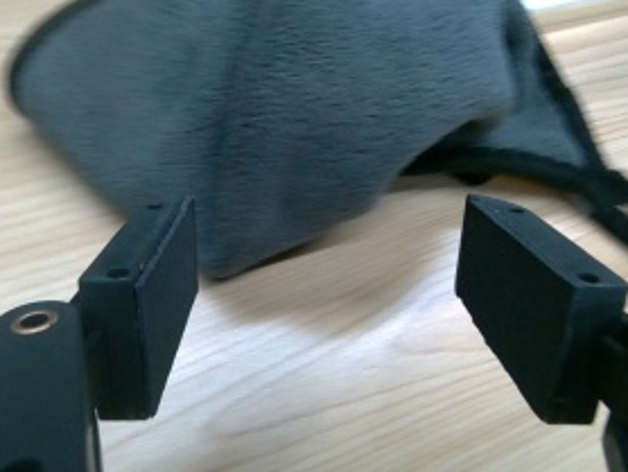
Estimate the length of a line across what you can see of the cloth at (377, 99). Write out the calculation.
True size ≈ 22.1 cm
Edges: (22, 115), (573, 91)
Apparent size = √((573 - 22)² + (115 - 91)²) = 552 px
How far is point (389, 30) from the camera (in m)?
0.145
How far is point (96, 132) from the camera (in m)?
0.172
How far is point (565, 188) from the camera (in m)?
0.191
